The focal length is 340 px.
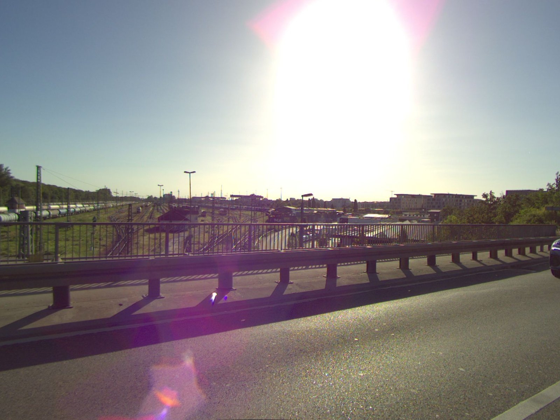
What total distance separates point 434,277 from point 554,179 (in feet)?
239

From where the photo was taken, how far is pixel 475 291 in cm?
712

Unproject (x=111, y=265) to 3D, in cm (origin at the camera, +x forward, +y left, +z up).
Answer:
(497, 250, -79)

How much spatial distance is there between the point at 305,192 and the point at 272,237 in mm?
14438

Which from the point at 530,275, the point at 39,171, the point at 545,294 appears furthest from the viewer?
the point at 39,171

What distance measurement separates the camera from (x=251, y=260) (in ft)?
20.6

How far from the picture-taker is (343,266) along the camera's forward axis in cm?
898

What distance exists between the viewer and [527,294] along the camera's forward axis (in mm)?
6960

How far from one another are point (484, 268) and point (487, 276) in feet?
4.51

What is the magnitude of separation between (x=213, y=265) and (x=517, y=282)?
6.96 m

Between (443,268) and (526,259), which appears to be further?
(526,259)

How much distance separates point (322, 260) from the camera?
24.1 feet

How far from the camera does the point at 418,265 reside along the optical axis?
9.46 m

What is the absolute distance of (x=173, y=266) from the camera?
5.44 meters

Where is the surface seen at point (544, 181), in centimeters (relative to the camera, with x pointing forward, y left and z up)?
(6459, -4712, 493)

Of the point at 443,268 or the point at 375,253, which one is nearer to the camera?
the point at 375,253

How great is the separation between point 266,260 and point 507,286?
5373 mm

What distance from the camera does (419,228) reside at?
1486 centimetres

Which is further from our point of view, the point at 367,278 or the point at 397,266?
the point at 397,266

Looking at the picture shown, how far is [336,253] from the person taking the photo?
7635mm

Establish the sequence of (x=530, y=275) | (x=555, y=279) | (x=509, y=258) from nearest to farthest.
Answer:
(x=555, y=279)
(x=530, y=275)
(x=509, y=258)

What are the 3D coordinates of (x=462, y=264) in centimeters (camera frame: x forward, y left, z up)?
(1036, -531, -153)

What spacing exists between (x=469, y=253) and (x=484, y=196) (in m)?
60.2
